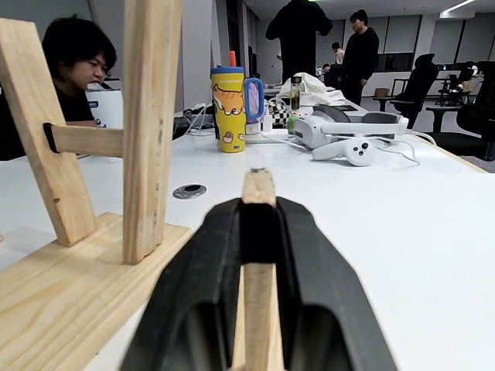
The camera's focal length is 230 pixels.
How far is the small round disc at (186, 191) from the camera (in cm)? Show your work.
True size ≈ 5.2 cm
Opposite edges: (172, 194), (206, 189)
Apparent size = √((206 - 172)² + (194 - 189)²) = 34 px
Depth = focal length · true size / apparent size = 230 · 5.2 / 34 = 35.2 cm
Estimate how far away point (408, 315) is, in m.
0.171
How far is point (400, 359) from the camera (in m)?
0.146
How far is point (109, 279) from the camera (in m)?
0.194
